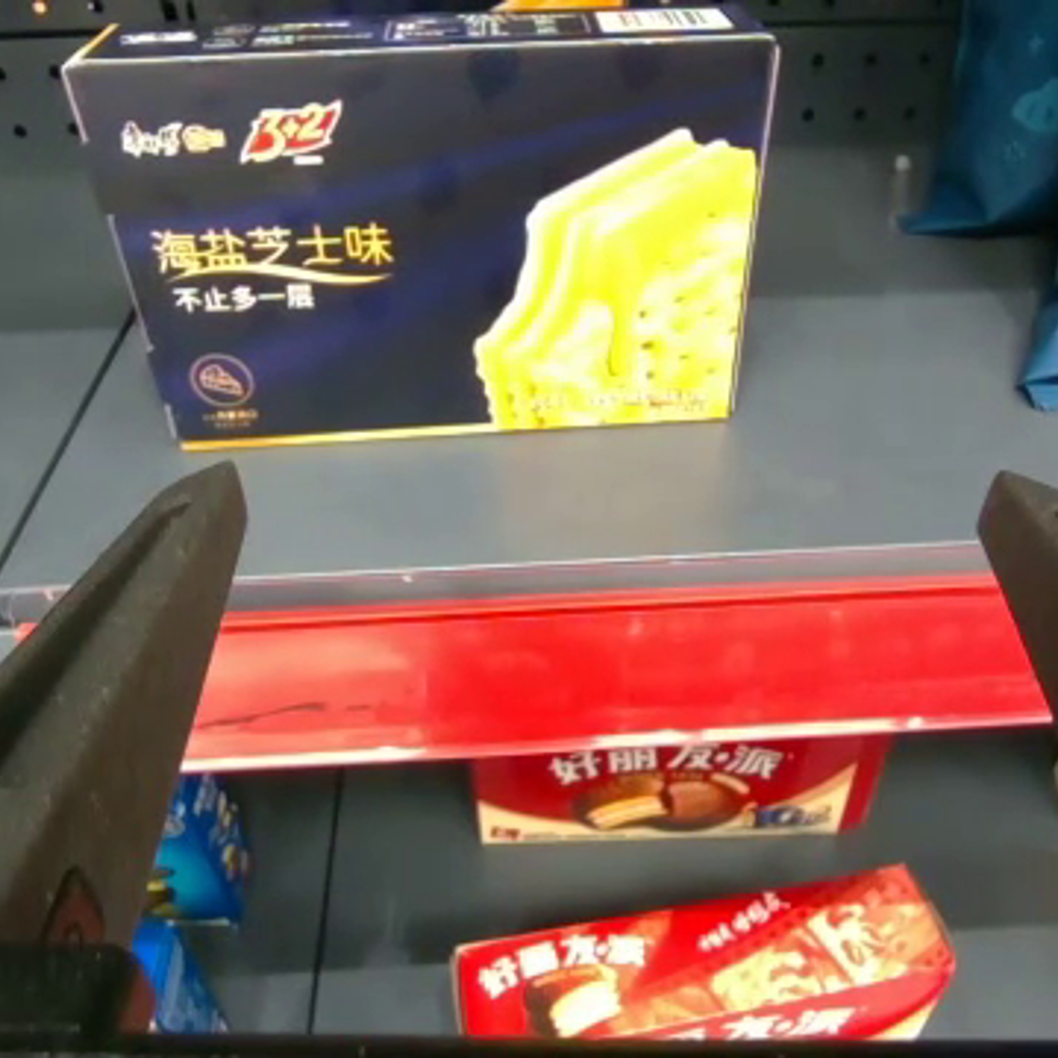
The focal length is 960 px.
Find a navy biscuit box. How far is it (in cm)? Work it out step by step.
Pixel: (427, 201)
Edge pixels: (116, 238), (754, 211)
Size in the image = sqrt((754 - 116)**2 + (238 - 211)**2) = 639 px
Real size ~ 16.8 cm
Distance = focal length * real size / size in the image = 960 * 16.8 / 639 = 25.2 cm
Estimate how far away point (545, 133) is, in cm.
24.5
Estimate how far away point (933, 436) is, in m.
0.279
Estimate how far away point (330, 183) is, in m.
0.247
